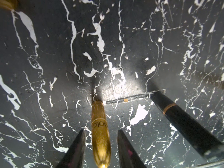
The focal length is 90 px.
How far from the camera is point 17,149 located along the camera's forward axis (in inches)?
5.82

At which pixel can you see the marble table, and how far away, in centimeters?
(44, 58), 9.9 centimeters

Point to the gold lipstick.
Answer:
(98,116)

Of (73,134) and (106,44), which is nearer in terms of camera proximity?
(106,44)

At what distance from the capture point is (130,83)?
0.14 metres

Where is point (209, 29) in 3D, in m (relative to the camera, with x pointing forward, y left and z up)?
(0.124, -0.116, 0.061)

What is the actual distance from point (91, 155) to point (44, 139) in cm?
9.7

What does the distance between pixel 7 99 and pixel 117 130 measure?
6.68 inches

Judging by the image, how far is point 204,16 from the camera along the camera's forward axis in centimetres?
11.6

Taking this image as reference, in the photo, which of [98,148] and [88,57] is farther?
[88,57]

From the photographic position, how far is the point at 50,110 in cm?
12.9

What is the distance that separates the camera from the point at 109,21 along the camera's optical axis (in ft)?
0.32

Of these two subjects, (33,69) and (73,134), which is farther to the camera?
(73,134)

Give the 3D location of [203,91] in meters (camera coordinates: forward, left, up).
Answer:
(0.168, -0.147, -0.011)

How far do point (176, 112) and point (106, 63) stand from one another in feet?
0.32

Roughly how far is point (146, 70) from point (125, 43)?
4.5 centimetres

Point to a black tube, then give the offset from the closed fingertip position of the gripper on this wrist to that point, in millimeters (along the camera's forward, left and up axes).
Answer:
[182,120], offset (13, -84, 12)

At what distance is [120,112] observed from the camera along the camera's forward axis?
0.15 m

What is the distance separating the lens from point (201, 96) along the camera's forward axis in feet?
0.56

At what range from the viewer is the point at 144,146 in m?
0.21
